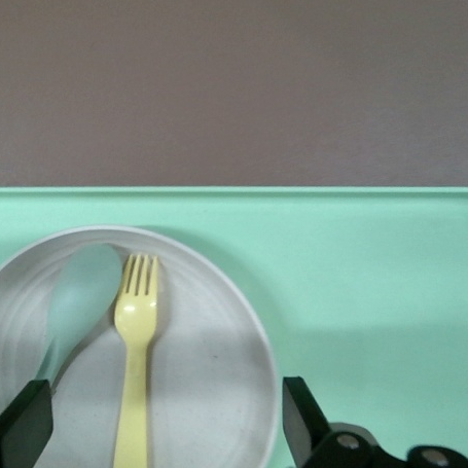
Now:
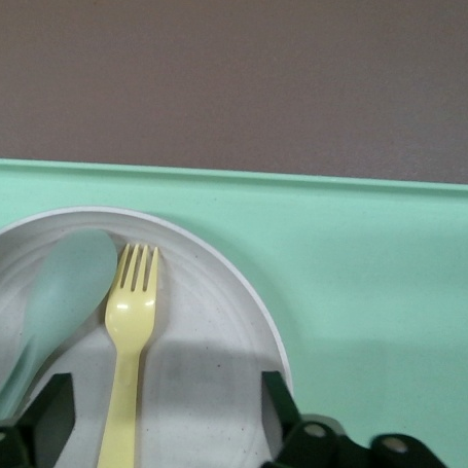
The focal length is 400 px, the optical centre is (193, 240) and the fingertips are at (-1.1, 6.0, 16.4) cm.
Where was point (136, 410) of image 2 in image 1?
[145, 397]
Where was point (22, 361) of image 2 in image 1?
[47, 358]
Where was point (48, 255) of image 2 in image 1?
[64, 268]
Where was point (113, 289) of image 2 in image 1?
[120, 294]
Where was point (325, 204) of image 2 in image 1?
[302, 210]
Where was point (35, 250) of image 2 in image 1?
[53, 263]
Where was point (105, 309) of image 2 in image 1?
[114, 311]
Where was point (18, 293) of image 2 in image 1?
[41, 301]
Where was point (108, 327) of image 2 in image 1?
[118, 327]
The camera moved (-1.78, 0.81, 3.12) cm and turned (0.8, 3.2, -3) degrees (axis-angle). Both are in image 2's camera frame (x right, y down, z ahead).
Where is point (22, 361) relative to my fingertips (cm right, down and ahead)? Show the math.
Same point in image 1: (47, 358)
Lens distortion: small
Without the rotation = (47, 358) rotated by (-0.8, -3.2, 3) degrees = (14, 358)
Disparity in x = 14 − 22 = -8 px, too small to triangulate
Depth ≈ 20.8 cm
Right of the camera ≈ -9.0 cm
Down from the camera ≈ 6.4 cm
From the fingertips = (right, down, depth) − fingertips = (-9.0, 6.4, 20.8) − (-1.1, 6.0, 16.4) = (-7.9, 0.4, 4.4) cm
If I closed now, would that point be between the fingertips? no
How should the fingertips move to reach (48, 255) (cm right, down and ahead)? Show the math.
Same point in image 1: (64, 268)
Lens distortion: small
Without the rotation = (64, 268) rotated by (-0.8, -3.2, 3) degrees = (37, 267)
Disparity in y = 267 − 255 = 12 px
Pixels from centre = 267 − 240 = 27 px
Depth = (focal length × move down − pixels from centre × move ahead) ÷ disparity = (400 × 0.81 − 27 × 3.12) ÷ 12 = (324 − 84.24) ÷ 12 = 239.76 ÷ 12 = 20.0 cm
Right of the camera = (x − centre x) × depth ÷ focal length = (48 − 193) × 20.0 ÷ 400 = -7.2 cm
Down from the camera = (y − centre y) × depth ÷ focal length = (255 − 240) × 20.0 ÷ 400 = 0.8 cm
From the fingertips = (right, down, depth) − fingertips = (-7.2, 0.8, 20.0) − (-1.1, 6.0, 16.4) = (-6.1, -5.2, 3.6) cm
If I closed now, would that point be between the fingertips? no
